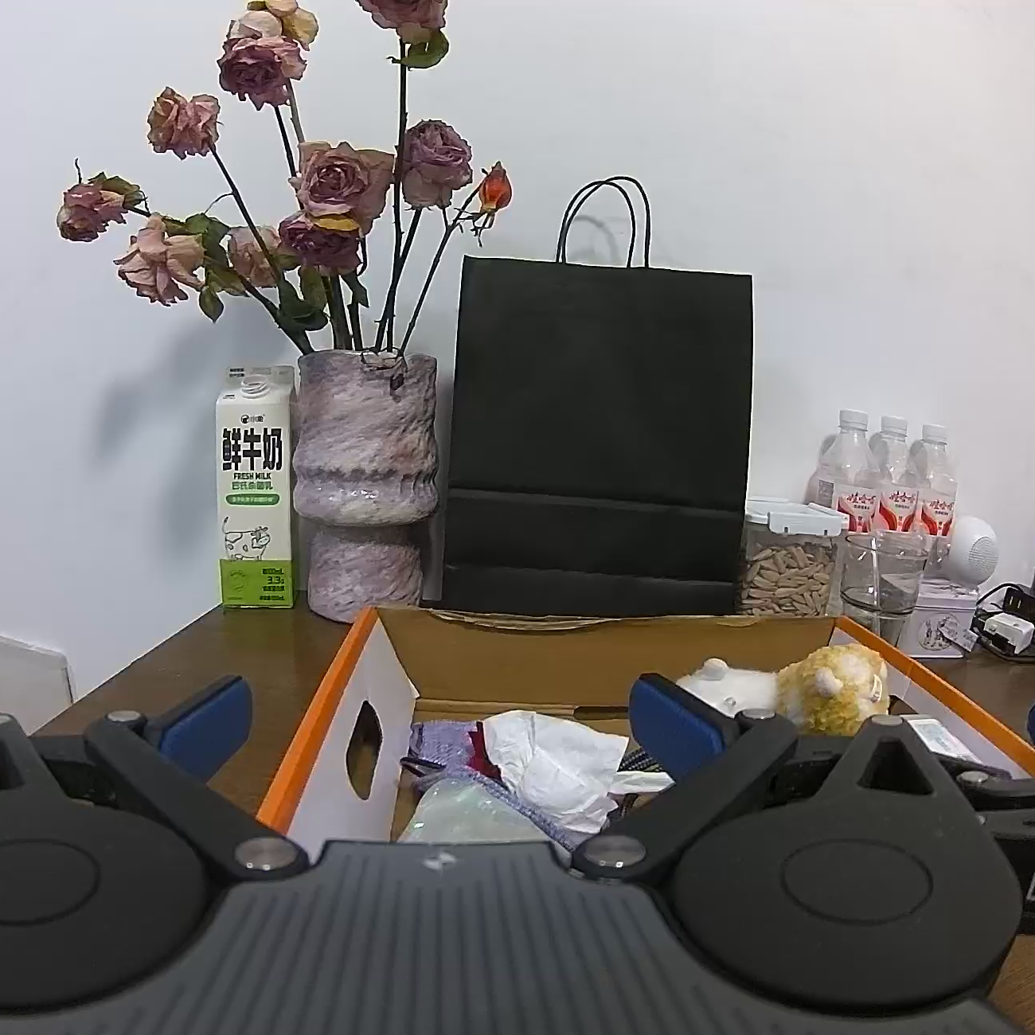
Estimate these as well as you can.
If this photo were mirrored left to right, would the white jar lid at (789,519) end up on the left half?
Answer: Yes
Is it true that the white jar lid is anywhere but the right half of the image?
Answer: No
